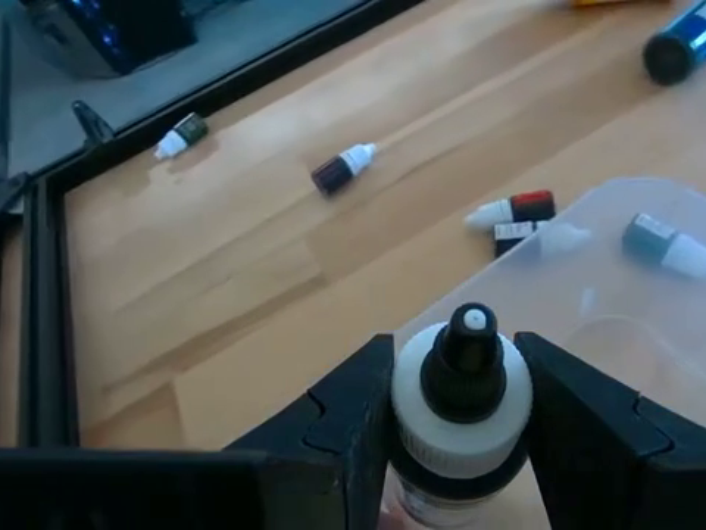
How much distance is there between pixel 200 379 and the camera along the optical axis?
27.8 cm

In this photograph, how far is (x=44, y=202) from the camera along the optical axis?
1.318 ft

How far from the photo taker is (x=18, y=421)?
279 millimetres

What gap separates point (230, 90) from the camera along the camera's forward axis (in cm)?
43.6

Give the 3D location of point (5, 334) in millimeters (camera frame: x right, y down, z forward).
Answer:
(-237, 48, 346)

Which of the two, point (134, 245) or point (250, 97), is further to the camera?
point (250, 97)

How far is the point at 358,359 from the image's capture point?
0.09 metres

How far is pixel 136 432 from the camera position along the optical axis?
272mm

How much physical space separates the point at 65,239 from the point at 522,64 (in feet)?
1.25

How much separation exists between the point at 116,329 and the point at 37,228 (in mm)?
130

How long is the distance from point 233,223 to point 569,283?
0.23 m

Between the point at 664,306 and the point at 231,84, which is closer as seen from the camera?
the point at 664,306

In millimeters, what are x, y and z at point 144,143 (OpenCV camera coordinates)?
(-181, -107, 435)

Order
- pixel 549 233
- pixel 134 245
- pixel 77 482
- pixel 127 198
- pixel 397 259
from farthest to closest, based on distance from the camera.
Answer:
pixel 127 198
pixel 134 245
pixel 397 259
pixel 549 233
pixel 77 482

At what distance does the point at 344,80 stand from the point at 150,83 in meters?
2.56

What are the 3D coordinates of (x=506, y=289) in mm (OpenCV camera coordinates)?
(83, 13, 249)

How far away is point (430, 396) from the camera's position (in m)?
0.09

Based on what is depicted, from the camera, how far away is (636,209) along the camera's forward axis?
0.823 ft

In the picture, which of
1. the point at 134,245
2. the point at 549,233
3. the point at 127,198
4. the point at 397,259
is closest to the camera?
the point at 549,233

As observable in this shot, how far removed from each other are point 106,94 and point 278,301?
283.7 cm

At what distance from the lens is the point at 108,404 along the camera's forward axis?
0.29m

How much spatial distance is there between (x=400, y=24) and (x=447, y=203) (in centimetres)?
23.2

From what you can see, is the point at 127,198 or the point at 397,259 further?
the point at 127,198
